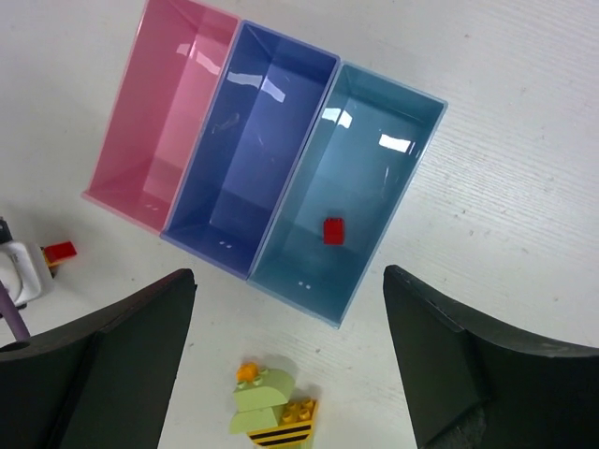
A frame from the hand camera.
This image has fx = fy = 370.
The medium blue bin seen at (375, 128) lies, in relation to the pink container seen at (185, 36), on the right side of it in the image.
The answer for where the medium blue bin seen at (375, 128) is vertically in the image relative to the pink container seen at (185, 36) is down.
